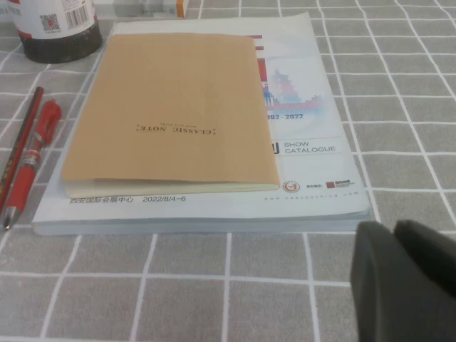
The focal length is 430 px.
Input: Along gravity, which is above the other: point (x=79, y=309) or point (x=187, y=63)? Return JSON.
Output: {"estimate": "point (x=187, y=63)"}
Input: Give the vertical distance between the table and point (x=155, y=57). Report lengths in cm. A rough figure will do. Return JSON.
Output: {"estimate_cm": 3}
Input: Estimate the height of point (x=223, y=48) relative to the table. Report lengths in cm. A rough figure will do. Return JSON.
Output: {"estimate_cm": 2}
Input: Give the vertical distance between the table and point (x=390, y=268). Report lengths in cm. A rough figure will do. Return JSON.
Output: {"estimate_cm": 14}
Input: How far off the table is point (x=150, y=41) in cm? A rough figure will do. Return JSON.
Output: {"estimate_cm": 3}
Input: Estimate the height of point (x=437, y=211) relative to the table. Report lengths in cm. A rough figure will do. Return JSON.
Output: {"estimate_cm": 0}
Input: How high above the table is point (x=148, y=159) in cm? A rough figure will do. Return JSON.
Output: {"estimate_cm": 3}
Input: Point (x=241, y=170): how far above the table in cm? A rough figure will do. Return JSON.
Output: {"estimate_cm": 2}
